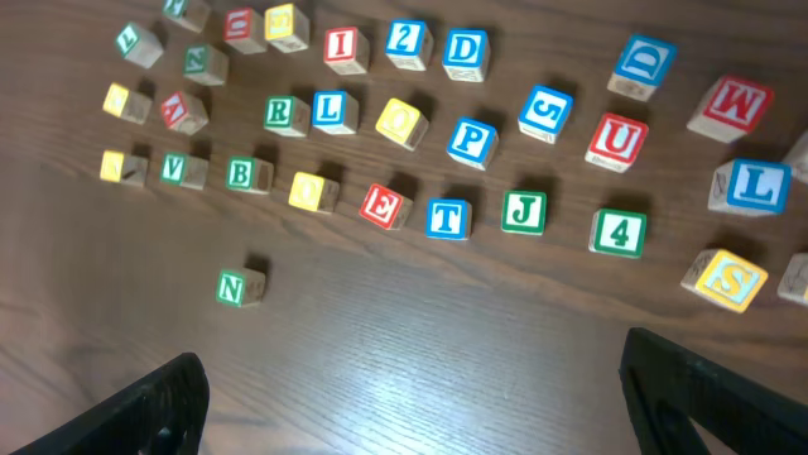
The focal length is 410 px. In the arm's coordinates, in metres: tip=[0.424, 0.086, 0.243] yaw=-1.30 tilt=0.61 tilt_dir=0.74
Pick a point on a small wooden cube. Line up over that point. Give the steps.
Small wooden cube: at (722, 278)
Spot straight below the gripper: (494, 302)
Offset right in the picture ≈ 0.146 m
Offset up in the picture ≈ 0.022 m
Picture right, in the arm's axes = (cos(yaw), sin(yaw)) = (cos(-1.30), sin(-1.30)) = (0.267, -0.964)
Picture up, in the arm's axes = (-sin(yaw), cos(yaw)) = (0.964, 0.267)
Move = offset right · picture right + offset up · picture up = 0.146 · (0.267, -0.964) + 0.022 · (0.964, 0.267) = (0.060, -0.135) m
Target = tip + move = (0.424, 0.086) + (0.060, -0.135) = (0.484, -0.049) m
Length of the move = √(0.060² + (-0.135)²) = 0.148 m
Lined up to begin with (within 0.02 m)? 0.148 ≥ 0.02, so no
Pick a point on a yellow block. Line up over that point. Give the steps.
Yellow block: at (307, 185)
Spot straight below the gripper: (494, 302)
Offset right in the picture ≈ -0.155 m
Offset up in the picture ≈ 0.099 m
Picture right, in the arm's axes = (cos(yaw), sin(yaw)) = (cos(-1.30), sin(-1.30)) = (0.267, -0.964)
Picture up, in the arm's axes = (-sin(yaw), cos(yaw)) = (0.964, 0.267)
Move = offset right · picture right + offset up · picture up = -0.155 · (0.267, -0.964) + 0.099 · (0.964, 0.267) = (0.054, 0.176) m
Target = tip + move = (0.424, 0.086) + (0.054, 0.176) = (0.478, 0.262) m
Length of the move = √(0.054² + 0.176²) = 0.184 m
Lined up to begin with (within 0.02 m)? 0.184 ≥ 0.02, so no
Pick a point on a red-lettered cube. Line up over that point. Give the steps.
Red-lettered cube: at (736, 101)
Spot straight below the gripper: (494, 302)
Offset right in the picture ≈ 0.159 m
Offset up in the picture ≈ 0.134 m
Picture right, in the arm's axes = (cos(yaw), sin(yaw)) = (cos(-1.30), sin(-1.30)) = (0.267, -0.964)
Picture up, in the arm's axes = (-sin(yaw), cos(yaw)) = (0.964, 0.267)
Move = offset right · picture right + offset up · picture up = 0.159 · (0.267, -0.964) + 0.134 · (0.964, 0.267) = (0.172, -0.117) m
Target = tip + move = (0.424, 0.086) + (0.172, -0.117) = (0.596, -0.031) m
Length of the move = √(0.172² + (-0.117)²) = 0.208 m
Lined up to begin with (within 0.02 m)? 0.208 ≥ 0.02, so no
